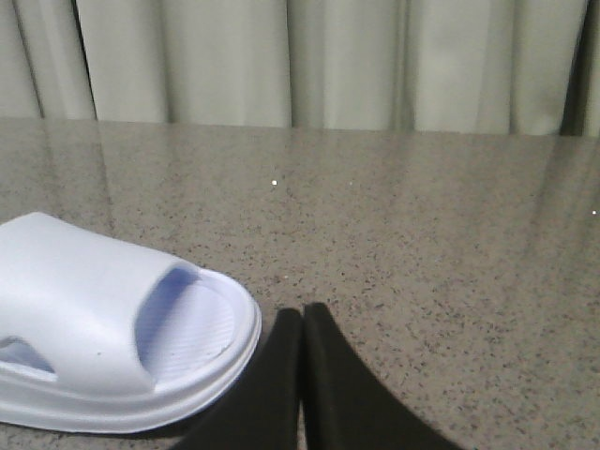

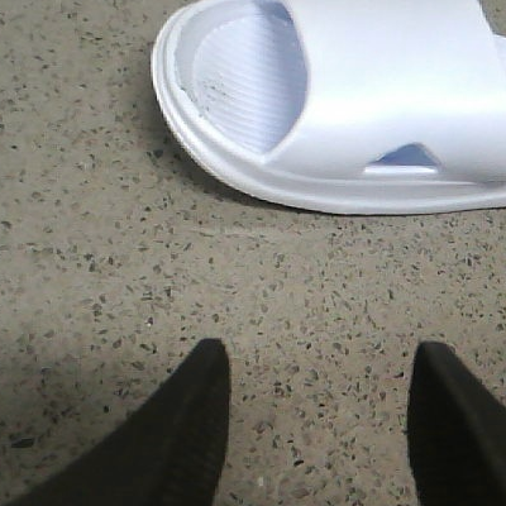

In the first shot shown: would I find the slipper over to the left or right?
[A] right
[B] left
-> [B] left
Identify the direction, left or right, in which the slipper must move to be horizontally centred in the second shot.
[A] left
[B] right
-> [A] left
